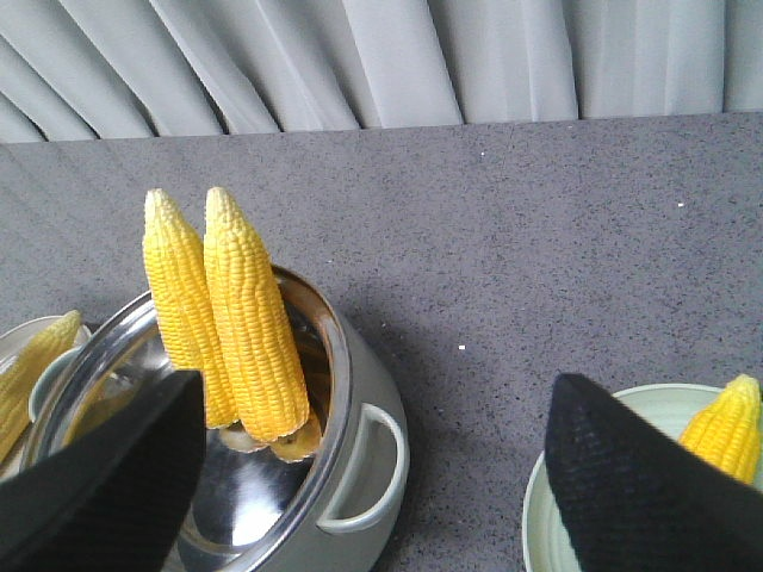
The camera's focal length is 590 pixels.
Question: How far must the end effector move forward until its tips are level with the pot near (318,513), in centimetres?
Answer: approximately 15 centimetres

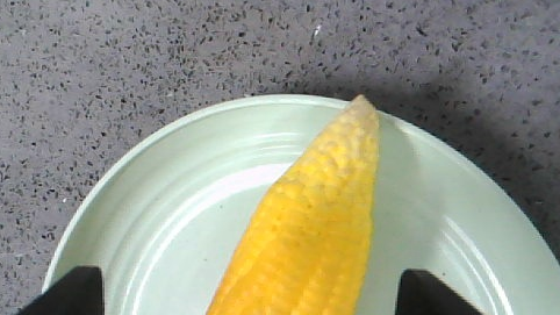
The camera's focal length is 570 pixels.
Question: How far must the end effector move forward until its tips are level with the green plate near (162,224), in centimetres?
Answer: approximately 10 centimetres

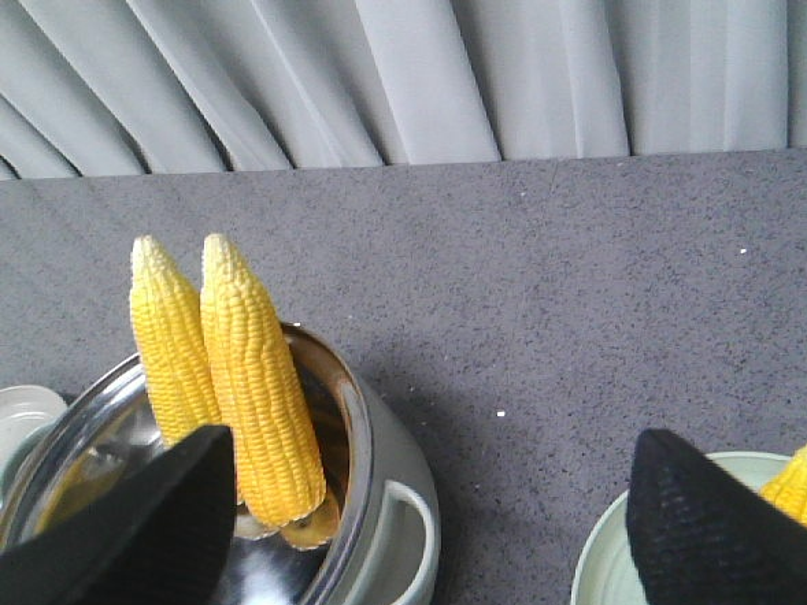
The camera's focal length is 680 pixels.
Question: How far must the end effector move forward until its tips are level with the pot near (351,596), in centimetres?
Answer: approximately 15 centimetres

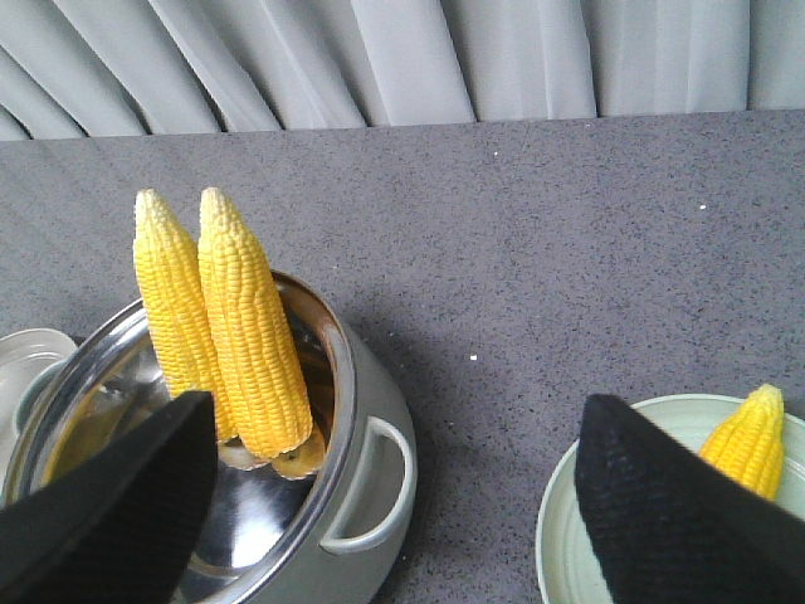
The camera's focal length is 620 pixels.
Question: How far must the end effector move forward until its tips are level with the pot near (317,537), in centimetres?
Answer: approximately 15 centimetres

